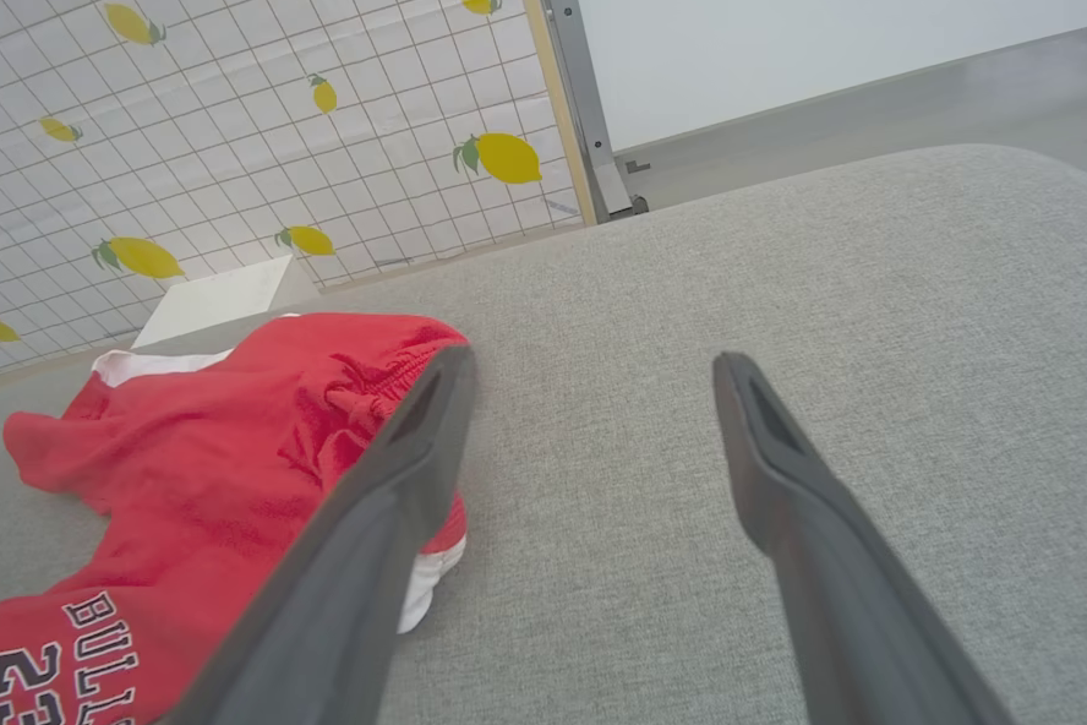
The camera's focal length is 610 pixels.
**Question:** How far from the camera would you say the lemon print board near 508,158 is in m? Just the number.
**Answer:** 0.862

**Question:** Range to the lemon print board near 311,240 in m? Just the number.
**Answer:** 0.919

